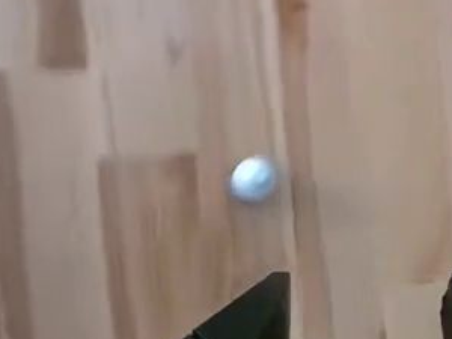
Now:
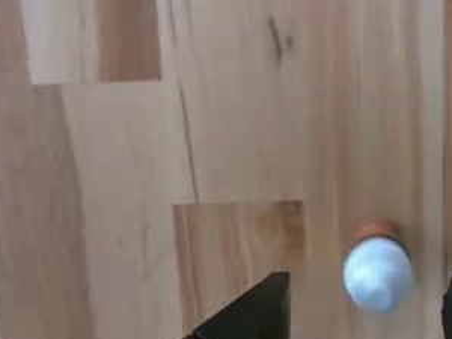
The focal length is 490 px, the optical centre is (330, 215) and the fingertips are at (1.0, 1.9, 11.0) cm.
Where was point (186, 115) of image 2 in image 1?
[108, 96]
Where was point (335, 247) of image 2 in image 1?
[219, 183]
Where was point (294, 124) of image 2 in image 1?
[186, 104]
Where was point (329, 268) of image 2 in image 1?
[215, 197]
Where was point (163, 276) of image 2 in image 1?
[88, 214]
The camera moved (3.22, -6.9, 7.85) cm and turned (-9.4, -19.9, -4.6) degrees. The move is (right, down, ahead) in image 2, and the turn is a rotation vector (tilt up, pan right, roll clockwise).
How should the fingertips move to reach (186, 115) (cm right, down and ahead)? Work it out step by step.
Match in image 1: (108, 96)
Lens distortion: small
With the camera's turn undone = (108, 96) rotated by (9.4, 19.9, 4.6) degrees = (298, 10)
Shift in x = 298 − 186 = 112 px
Pixels from centre = 298 − 330 = -32 px
Depth = (focal length × move right − pixels from centre × move ahead) ÷ shift = (490 × 3.22 − (-32) × 7.85) ÷ 112 = (1577.8 − (-251.2)) ÷ 112 = 1829 ÷ 112 = 16.3 cm
Right of the camera = (x − centre x) × depth ÷ focal length = (186 − 330) × 16.3 ÷ 490 = -4.8 cm
Down from the camera = (y − centre y) × depth ÷ focal length = (115 − 215) × 16.3 ÷ 490 = -3.3 cm
From the fingertips = (right, down, depth) − fingertips = (-4.8, -3.3, 16.3) − (1.0, 1.9, 11.0) = (-5.8, -5.2, 5.3) cm
Between the fingers? no
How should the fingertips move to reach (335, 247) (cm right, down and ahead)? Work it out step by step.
Match in image 1: (219, 183)
Lens distortion: small
With the camera's turn undone = (219, 183) rotated by (9.4, 19.9, 4.6) degrees = (397, 99)
Shift in y = 99 − 247 = -148 px
Pixels from centre = 99 − 215 = -116 px
Depth = (focal length × move down − pixels from centre × move ahead) ÷ shift = (490 × (-6.9) − (-116) × 7.85) ÷ (-148) = (-3381 − (-910.6)) ÷ (-148) = -2470.4 ÷ (-148) = 16.7 cm
Right of the camera = (x − centre x) × depth ÷ focal length = (335 − 330) × 16.7 ÷ 490 = 0.2 cm
Down from the camera = (y − centre y) × depth ÷ focal length = (247 − 215) × 16.7 ÷ 490 = 1.1 cm
From the fingertips = (right, down, depth) − fingertips = (0.2, 1.1, 16.7) − (1.0, 1.9, 11.0) = (-0.8, -0.8, 5.7) cm
Between the fingers? no
